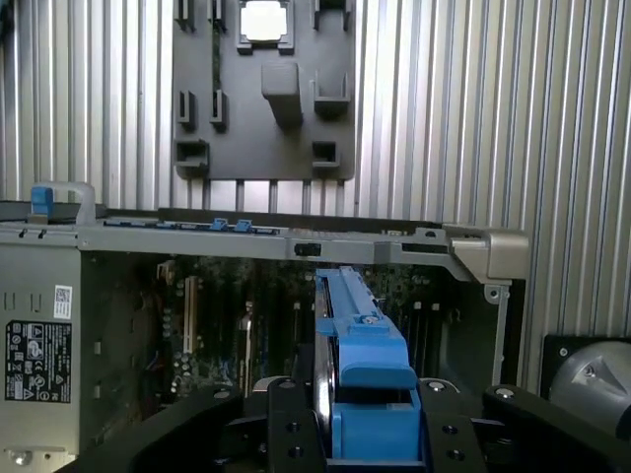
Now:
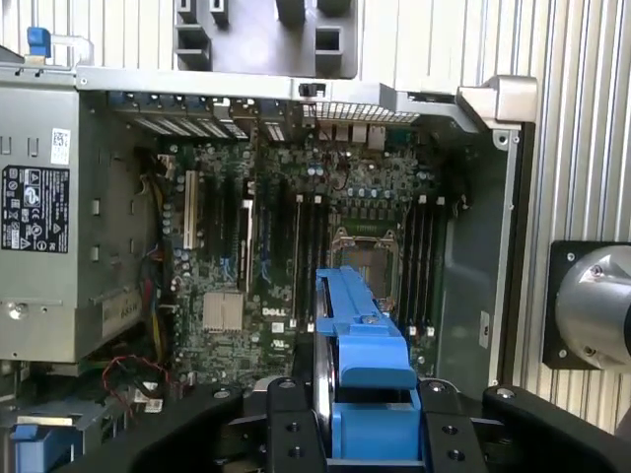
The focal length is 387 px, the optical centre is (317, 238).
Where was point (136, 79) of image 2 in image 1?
[136, 238]
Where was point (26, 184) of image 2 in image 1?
[29, 338]
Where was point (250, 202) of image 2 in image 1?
[249, 323]
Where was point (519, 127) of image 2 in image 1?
[509, 283]
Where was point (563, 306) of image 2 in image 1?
[556, 402]
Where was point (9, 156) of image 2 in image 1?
[12, 311]
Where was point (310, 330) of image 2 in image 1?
hidden
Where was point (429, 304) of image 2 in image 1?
hidden
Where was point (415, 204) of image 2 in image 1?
[410, 310]
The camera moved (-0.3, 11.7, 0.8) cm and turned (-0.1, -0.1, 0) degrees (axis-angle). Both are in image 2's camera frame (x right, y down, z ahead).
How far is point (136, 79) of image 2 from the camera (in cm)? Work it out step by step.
In image 1: (136, 238)
Lens distortion: small
Corrected for the turn = (136, 238) rotated by (0.1, 0.1, 0) degrees = (137, 237)
Parallax in y = 237 − 79 = 158 px
Pixels from centre = 237 − 238 = -1 px
Depth = (focal length × move down − pixels from centre × move ahead) / parallax = (387 × 11.7 − (-1) × 0.8) / 158 = (4527.9 − (-0.8)) / 158 = 4528.7 / 158 = 28.7 cm
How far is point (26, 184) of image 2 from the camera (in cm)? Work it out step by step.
In image 1: (29, 338)
Lens distortion: small
Corrected for the turn = (29, 338) rotated by (0.1, 0.1, 0) degrees = (30, 337)
Parallax in y = 337 − 184 = 153 px
Pixels from centre = 337 − 238 = 99 px
Depth = (focal length × move down − pixels from centre × move ahead) / parallax = (387 × 11.7 − 99 × 0.8) / 153 = (4527.9 − 79.2) / 153 = 4448.7 / 153 = 29.1 cm
